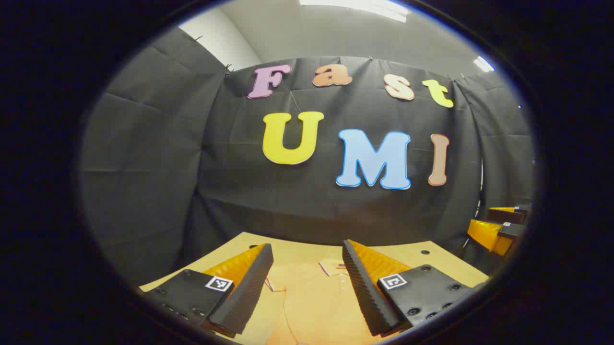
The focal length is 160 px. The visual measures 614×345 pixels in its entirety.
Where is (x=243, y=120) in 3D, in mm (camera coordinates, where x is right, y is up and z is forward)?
(-433, 433, 909)

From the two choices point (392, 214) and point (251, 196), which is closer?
point (392, 214)

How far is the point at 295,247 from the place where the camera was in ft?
2.298

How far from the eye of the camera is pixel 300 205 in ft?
2.636

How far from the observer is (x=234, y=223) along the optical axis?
0.857 metres

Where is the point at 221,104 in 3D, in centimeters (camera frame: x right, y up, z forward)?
(-68.4, 65.2, 95.2)

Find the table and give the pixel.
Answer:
[431,257]

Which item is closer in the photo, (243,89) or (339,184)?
(339,184)

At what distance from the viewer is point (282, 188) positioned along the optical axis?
824mm

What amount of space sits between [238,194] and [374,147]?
844 mm

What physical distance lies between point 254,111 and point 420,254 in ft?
4.609

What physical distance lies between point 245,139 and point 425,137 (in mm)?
1108

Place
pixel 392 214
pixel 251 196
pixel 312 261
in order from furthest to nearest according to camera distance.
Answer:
pixel 251 196 → pixel 392 214 → pixel 312 261

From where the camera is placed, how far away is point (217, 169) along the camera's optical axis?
89.7 cm

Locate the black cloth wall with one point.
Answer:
[144, 143]

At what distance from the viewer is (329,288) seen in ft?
1.252

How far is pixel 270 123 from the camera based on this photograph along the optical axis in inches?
34.37

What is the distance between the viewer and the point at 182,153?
2.554 ft

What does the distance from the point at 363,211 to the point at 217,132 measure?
111.8cm

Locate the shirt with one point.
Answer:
(312, 296)
